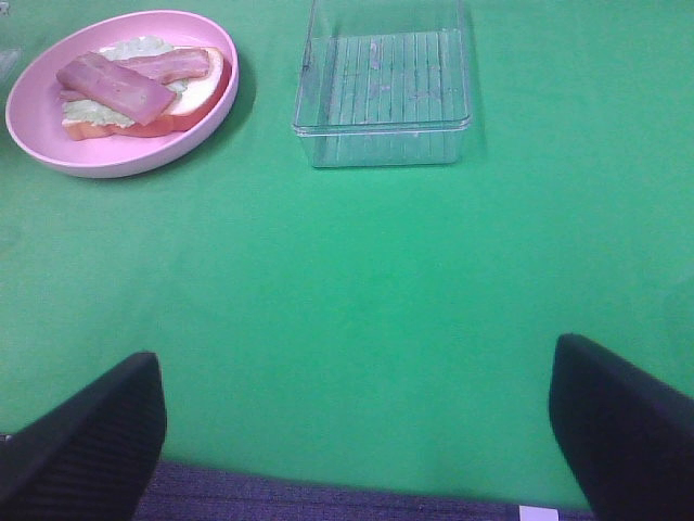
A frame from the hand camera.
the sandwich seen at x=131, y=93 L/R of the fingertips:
left
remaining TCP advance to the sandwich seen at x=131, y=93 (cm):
39.0
